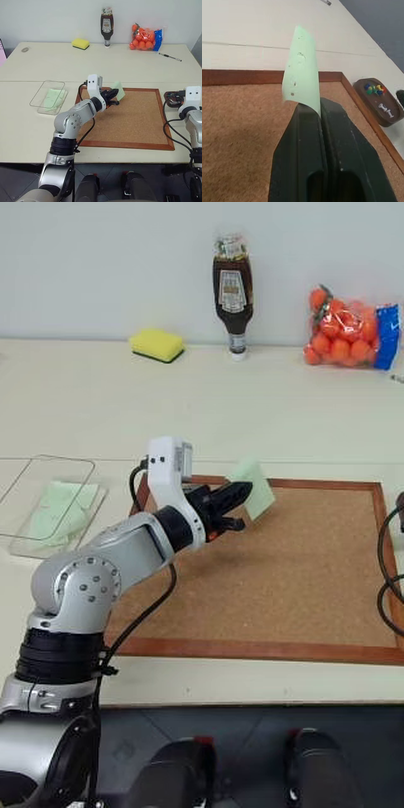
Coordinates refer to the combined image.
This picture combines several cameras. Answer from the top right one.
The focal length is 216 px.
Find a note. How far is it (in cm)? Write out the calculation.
Position in the image: (301, 65)
Opposite edges: (284, 72), (318, 70)
Apparent size = √((318 − 284)² + (72 − 70)²) = 34 px
Physical size ≈ 1.7 cm
Depth = focal length × physical size ÷ apparent size = 216 × 1.7 ÷ 34 = 10.8 cm
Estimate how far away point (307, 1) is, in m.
0.520
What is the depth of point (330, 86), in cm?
30.3
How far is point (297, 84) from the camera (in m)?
0.097
